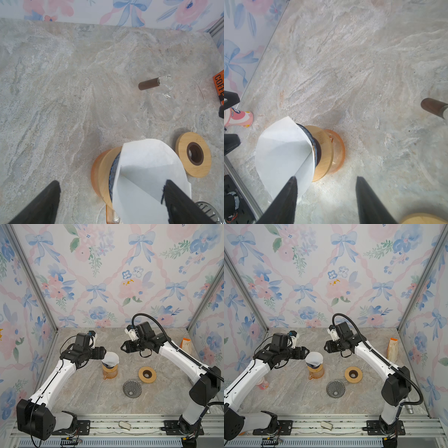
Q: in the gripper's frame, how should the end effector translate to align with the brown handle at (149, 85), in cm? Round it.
10 centimetres right and 0 centimetres up, roughly.

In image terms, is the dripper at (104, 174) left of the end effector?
Yes.

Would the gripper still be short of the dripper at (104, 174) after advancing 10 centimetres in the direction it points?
No.

